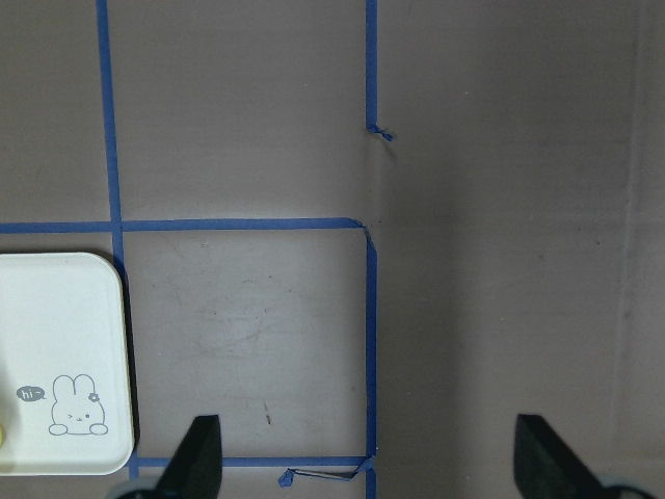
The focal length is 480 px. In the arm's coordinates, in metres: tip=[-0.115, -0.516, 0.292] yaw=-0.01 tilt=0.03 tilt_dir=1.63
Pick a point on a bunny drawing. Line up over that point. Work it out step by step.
Bunny drawing: at (77, 411)
Going straight down, the gripper lands at: (351, 285)
Offset right in the image ≈ -0.275 m
Offset up in the image ≈ -0.121 m
Image right, in the arm's axes = (cos(yaw), sin(yaw)) = (cos(-0.01), sin(-0.01)) = (1.000, -0.010)
Image up, in the arm's axes = (-sin(yaw), cos(yaw)) = (0.010, 1.000)
Move = offset right × image right + offset up × image up = -0.275 × (1.000, -0.010) + (-0.121) × (0.010, 1.000) = (-0.276, -0.118) m
Target = tip + move = (-0.115, -0.516) + (-0.276, -0.118) = (-0.391, -0.634) m
Length of the move = √((-0.276)² + (-0.118)²) = 0.300 m
Lined up to begin with (within 0.02 m)? 0.300 ≥ 0.02, so no
